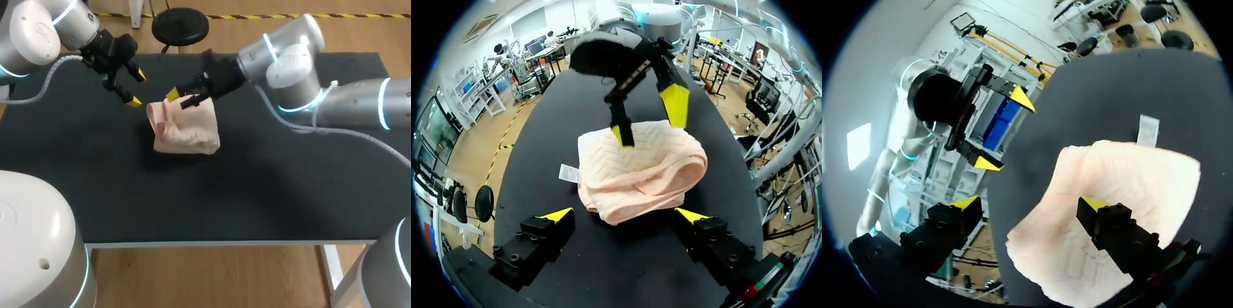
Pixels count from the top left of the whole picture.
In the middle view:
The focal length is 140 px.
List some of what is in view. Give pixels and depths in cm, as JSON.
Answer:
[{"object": "small white label", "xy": [568, 173], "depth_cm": 24.0}, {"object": "towel", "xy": [635, 171], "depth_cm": 19.4}]

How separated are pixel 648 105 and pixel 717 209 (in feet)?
1.051

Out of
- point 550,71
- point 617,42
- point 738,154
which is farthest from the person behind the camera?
point 550,71

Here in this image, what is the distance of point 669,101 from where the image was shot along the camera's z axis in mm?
110

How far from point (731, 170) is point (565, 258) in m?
0.404

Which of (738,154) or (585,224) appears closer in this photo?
(585,224)

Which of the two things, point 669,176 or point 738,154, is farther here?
point 738,154

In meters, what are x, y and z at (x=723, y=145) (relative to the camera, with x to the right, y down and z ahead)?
(0.276, -0.037, 0.293)

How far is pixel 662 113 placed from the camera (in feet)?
1.146

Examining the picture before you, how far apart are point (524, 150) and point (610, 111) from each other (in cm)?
25.9

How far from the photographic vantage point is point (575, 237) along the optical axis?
0.658ft

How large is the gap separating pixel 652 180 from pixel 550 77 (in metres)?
2.591

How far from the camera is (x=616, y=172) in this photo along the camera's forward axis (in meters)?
0.196

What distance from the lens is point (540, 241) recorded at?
0.054m

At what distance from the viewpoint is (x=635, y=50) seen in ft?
0.388

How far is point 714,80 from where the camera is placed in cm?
151.3

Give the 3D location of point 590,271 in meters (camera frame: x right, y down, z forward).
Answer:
(-0.053, 0.192, 0.167)

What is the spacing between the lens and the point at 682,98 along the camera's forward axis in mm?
107
